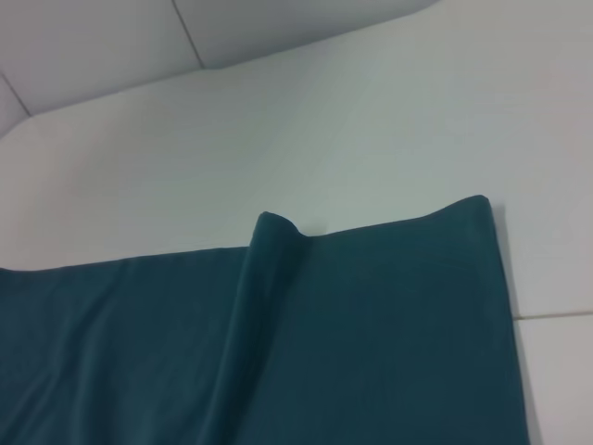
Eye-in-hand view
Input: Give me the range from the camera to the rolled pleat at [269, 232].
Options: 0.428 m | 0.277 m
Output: 0.428 m
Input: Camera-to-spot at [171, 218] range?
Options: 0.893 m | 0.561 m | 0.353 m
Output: 0.561 m
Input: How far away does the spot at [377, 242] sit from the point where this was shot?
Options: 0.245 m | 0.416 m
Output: 0.416 m
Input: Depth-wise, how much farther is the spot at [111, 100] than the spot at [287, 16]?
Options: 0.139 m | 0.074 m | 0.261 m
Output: 0.139 m
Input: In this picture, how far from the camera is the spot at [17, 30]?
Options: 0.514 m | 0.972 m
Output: 0.972 m
